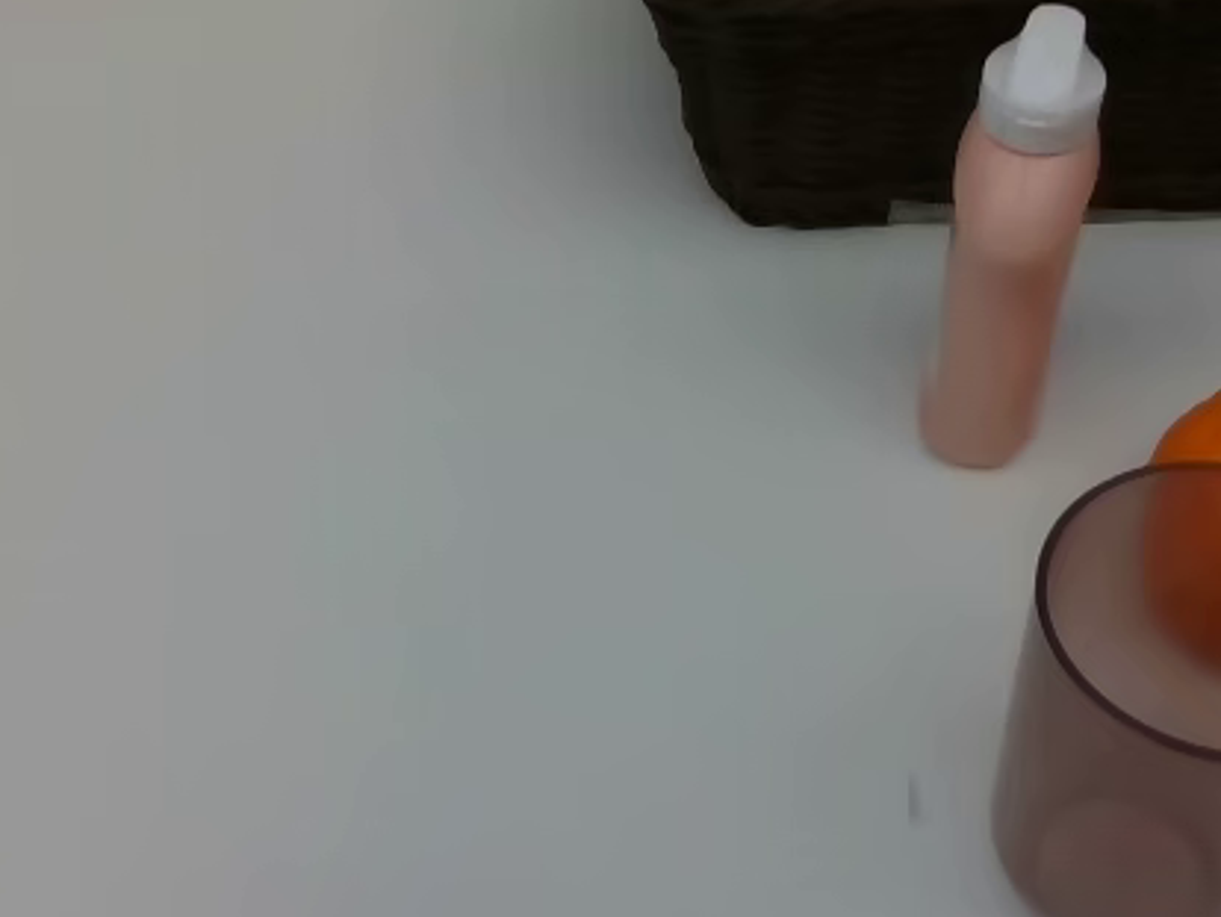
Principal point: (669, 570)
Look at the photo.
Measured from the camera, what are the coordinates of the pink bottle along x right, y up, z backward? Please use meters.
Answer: (0.083, 0.098, -0.411)
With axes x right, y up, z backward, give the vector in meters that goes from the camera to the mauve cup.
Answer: (0.116, -0.018, -0.379)
